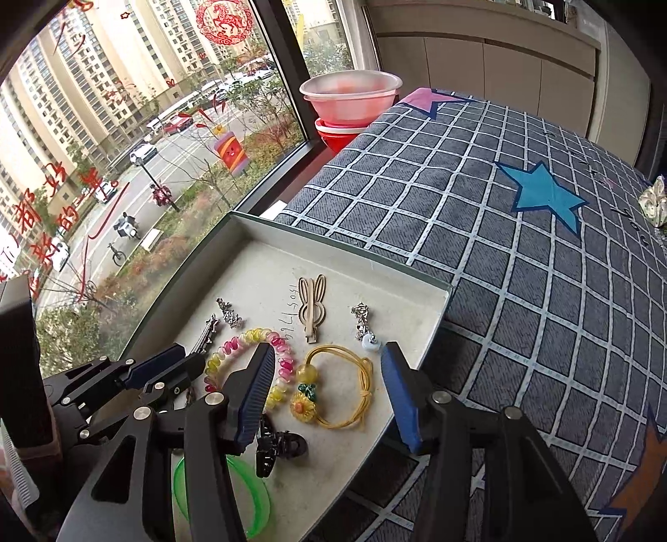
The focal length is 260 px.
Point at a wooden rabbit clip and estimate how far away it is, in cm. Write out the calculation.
Location: (313, 304)
Opposite edges: (299, 309), (324, 309)
Apparent span = 324 - 299 = 25 px
True span ~ 1.9 cm
Depth = focal length * true span / apparent span = 260 * 1.9 / 25 = 19.8 cm
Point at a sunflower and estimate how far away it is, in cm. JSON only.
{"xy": [334, 388], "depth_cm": 15.4}
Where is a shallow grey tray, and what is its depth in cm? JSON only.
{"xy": [345, 250], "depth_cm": 17.8}
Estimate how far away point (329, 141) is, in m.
0.910
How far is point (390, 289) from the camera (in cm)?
17.8
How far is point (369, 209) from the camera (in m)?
0.234
